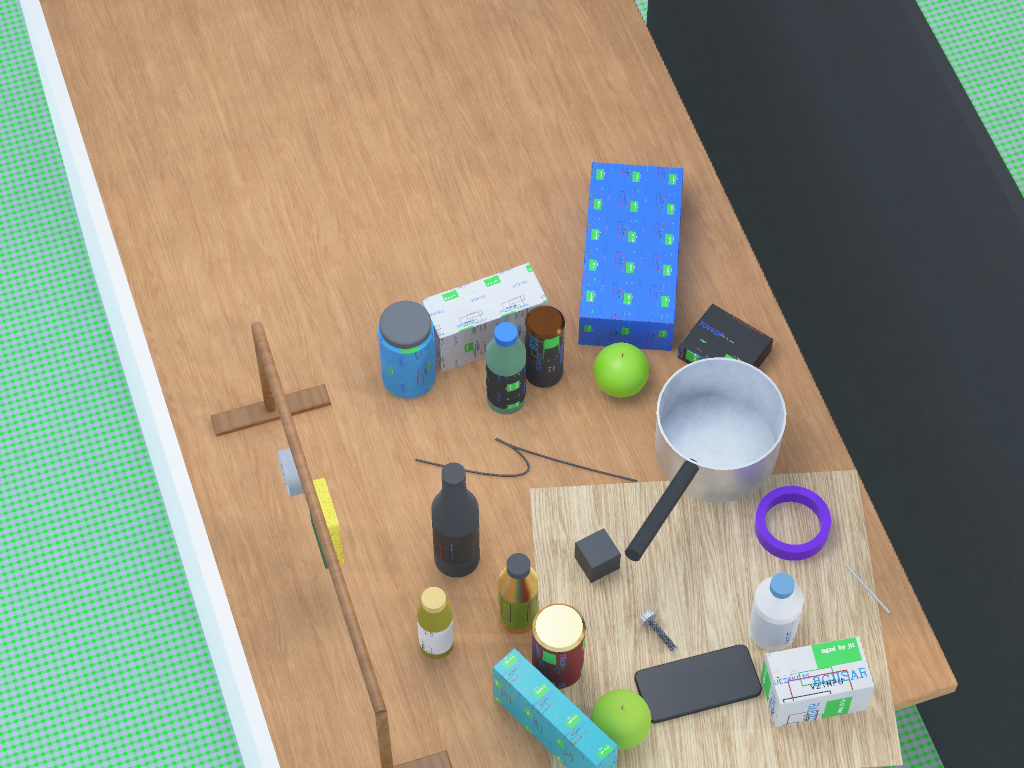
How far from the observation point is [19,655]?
4.13 m

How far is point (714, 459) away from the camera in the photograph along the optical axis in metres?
3.26

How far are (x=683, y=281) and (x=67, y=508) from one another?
138.5cm

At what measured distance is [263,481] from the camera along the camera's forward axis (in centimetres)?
325.2

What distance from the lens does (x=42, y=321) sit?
14.678 feet

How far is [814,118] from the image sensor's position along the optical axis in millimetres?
3721

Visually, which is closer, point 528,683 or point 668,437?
point 528,683

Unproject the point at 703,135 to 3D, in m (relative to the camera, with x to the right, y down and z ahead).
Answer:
(0.341, -0.443, 4.345)

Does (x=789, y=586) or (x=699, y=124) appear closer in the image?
(x=789, y=586)

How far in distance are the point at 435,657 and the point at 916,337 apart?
3.009 ft

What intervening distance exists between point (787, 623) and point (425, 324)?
0.61m

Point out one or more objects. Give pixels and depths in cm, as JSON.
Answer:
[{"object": "block", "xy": [597, 555], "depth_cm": 314.6}]

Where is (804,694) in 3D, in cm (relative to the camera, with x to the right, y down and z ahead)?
(36.2, 38.4, 301.4)

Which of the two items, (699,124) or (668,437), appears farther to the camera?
(699,124)

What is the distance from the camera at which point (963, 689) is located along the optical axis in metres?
3.82

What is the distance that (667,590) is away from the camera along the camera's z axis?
316.9cm

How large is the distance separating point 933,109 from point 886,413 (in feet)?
2.28

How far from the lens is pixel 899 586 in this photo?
317.4 cm
